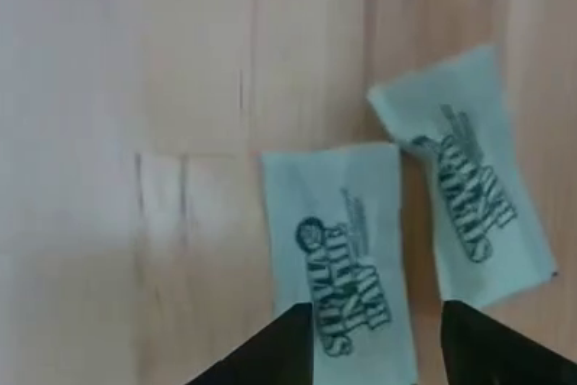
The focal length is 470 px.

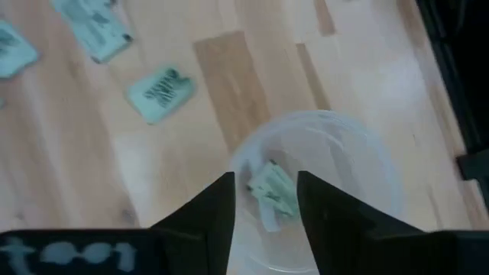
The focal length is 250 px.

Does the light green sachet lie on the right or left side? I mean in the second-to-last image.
right
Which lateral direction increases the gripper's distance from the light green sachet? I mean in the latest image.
right
